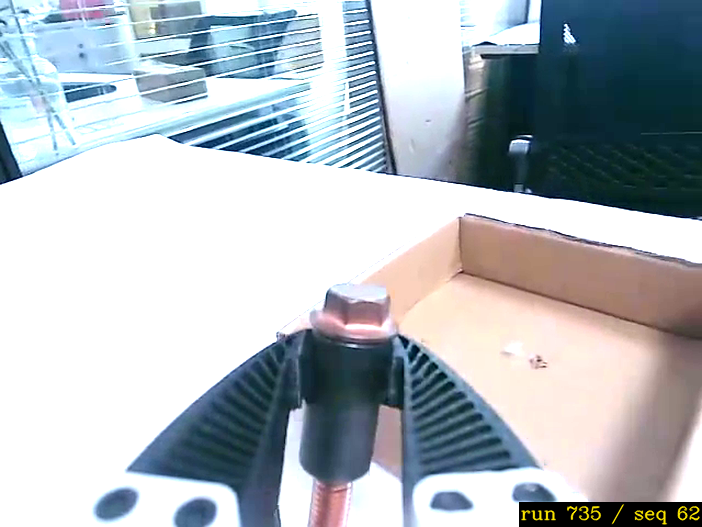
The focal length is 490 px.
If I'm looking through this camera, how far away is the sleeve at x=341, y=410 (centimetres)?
Somewhere near 11.7 cm.
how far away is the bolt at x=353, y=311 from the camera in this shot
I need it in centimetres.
The depth is 11.4 cm.
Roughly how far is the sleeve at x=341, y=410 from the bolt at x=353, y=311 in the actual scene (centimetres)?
I'd say 2.4 cm.
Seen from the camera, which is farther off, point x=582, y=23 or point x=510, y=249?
Farther: point x=582, y=23
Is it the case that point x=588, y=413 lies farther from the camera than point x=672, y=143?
no
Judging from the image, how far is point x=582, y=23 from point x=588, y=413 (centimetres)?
roughly 58.0 cm
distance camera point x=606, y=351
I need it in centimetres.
Roughly 24.5 cm.
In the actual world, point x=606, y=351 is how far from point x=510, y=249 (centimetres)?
They're about 7.5 cm apart.
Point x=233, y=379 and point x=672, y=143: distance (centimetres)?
I get 70.4 cm.
